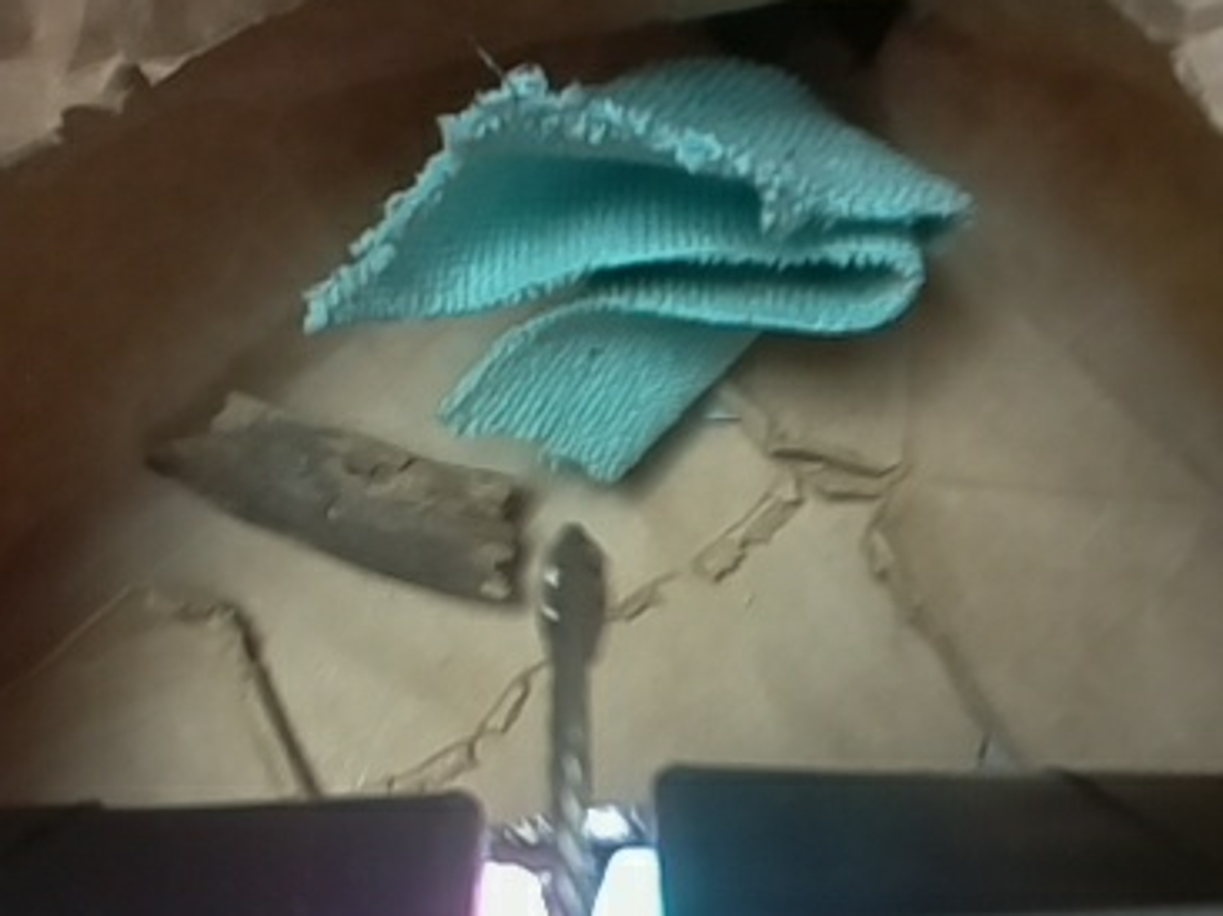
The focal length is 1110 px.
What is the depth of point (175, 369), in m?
0.202
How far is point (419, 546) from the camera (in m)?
0.194
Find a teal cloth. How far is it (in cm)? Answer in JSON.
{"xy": [696, 212], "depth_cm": 15.1}
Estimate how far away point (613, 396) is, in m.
0.187
